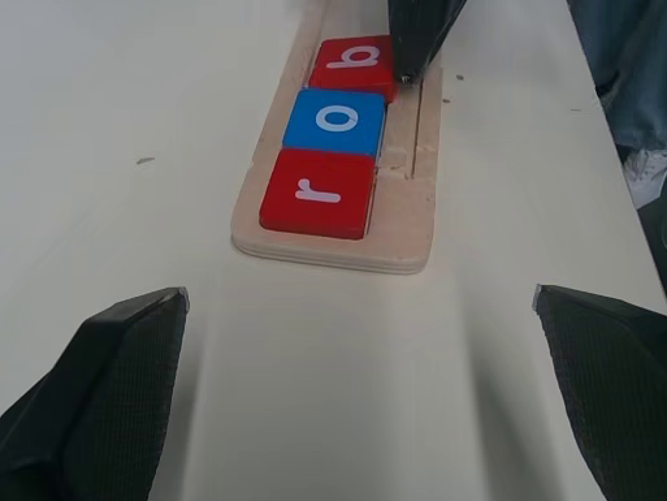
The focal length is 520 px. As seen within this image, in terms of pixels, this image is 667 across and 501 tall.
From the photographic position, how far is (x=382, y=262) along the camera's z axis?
143mm

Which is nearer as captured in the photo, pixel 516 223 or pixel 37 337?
pixel 37 337

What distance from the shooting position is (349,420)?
122mm

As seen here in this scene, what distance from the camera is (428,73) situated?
0.633 ft

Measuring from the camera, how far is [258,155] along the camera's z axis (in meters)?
0.169

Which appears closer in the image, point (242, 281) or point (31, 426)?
point (31, 426)

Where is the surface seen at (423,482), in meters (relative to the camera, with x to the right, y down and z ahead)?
(0.020, 0.051, 0.113)

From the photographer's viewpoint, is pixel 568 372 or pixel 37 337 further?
pixel 37 337

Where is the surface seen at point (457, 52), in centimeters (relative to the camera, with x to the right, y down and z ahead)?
(5.0, -8.0, 21.0)

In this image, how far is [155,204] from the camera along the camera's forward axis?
0.164 meters

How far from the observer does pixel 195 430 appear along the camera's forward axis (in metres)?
0.121

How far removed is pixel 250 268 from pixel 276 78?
0.299 ft

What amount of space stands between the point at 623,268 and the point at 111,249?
15.0 cm

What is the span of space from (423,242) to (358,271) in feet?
0.065

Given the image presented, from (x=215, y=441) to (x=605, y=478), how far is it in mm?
81

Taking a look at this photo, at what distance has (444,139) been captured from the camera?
179mm

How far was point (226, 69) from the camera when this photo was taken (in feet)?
0.681

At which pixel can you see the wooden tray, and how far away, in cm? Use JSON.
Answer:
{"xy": [416, 189], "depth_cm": 15.8}
